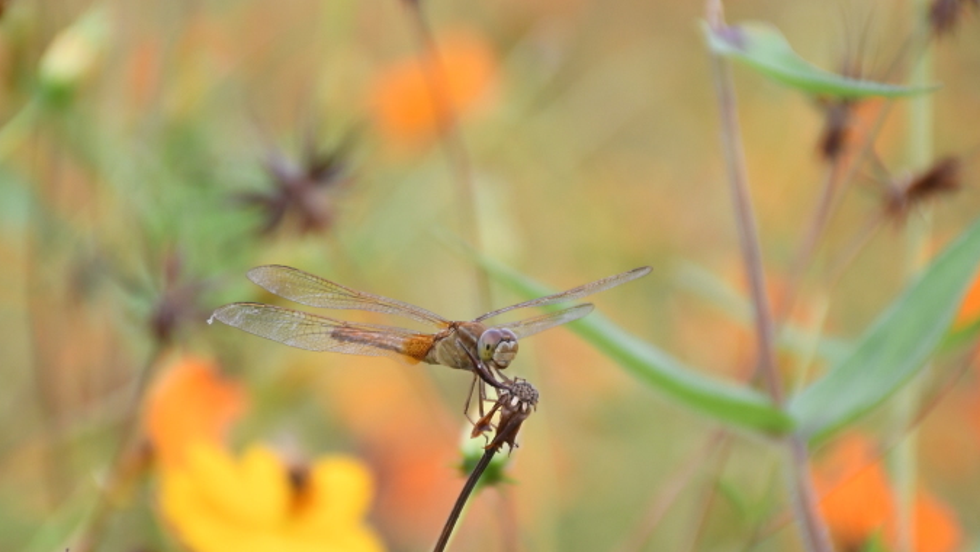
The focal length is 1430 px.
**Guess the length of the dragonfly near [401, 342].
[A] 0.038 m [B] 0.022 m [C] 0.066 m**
[C]

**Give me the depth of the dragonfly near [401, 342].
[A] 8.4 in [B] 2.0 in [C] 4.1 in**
[A]

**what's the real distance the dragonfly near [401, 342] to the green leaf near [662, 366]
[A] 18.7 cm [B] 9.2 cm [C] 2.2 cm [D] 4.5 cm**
[D]

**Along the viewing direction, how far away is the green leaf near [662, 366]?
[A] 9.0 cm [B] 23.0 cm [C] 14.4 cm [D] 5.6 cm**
[B]

